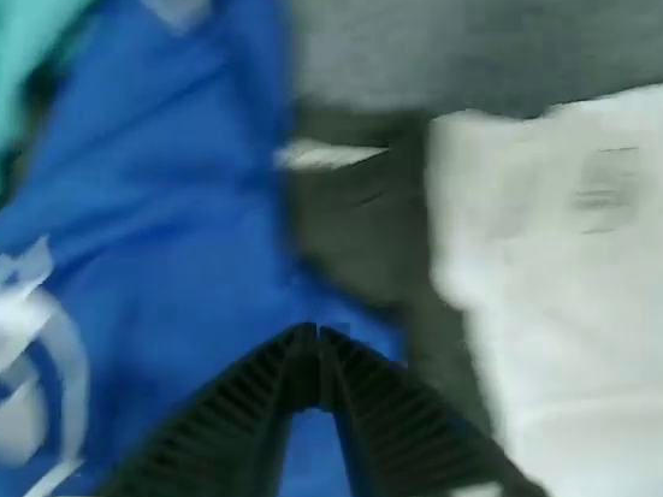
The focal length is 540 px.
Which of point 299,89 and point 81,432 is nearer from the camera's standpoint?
point 81,432

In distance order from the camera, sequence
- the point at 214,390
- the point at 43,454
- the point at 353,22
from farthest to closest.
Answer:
1. the point at 353,22
2. the point at 43,454
3. the point at 214,390

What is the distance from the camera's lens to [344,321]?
214mm

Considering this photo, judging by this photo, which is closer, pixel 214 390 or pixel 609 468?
pixel 214 390

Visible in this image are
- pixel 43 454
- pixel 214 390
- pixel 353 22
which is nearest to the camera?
pixel 214 390

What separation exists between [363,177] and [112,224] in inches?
3.81

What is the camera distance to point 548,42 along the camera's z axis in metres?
0.218

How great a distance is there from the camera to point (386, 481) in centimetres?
8.3

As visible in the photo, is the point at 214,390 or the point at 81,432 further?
the point at 81,432

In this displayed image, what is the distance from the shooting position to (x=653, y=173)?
8.45 inches

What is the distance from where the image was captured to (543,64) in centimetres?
21.8

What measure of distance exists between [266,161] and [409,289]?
0.076 m

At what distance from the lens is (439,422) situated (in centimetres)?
9.5

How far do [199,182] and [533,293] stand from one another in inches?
5.58

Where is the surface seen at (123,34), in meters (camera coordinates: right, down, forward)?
(-0.077, -0.079, 0.204)

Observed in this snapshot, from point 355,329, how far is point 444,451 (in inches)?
4.95

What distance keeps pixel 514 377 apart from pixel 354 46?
15.5 cm

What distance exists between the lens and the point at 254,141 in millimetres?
210

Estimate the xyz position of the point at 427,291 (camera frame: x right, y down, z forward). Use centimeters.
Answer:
(3.9, 1.7, 21.8)

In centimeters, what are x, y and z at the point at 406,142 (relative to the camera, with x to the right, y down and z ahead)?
(3.1, -4.3, 22.1)

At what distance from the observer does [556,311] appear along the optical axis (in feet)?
0.734

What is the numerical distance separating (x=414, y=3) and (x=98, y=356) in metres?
0.186

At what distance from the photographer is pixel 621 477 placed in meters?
0.224
